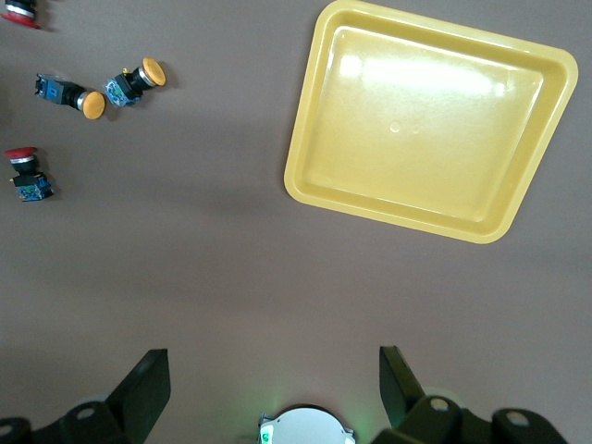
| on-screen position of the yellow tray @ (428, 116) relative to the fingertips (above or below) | above |
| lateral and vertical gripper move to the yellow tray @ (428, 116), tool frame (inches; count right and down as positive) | (7.6, -6.6) |
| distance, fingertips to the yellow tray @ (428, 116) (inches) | 16.9 |
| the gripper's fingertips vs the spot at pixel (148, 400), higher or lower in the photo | higher |
